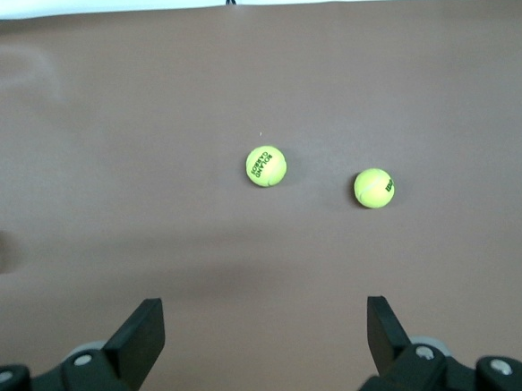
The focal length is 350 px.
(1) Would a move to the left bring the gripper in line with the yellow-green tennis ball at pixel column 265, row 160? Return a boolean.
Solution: True
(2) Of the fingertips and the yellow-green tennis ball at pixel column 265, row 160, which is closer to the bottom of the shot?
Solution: The fingertips.
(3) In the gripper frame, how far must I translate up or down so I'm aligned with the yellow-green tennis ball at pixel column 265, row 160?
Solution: 1.6 in up.
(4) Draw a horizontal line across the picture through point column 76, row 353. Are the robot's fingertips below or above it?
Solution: Above.
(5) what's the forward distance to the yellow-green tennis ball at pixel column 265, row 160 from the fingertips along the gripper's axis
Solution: 16.1 in.
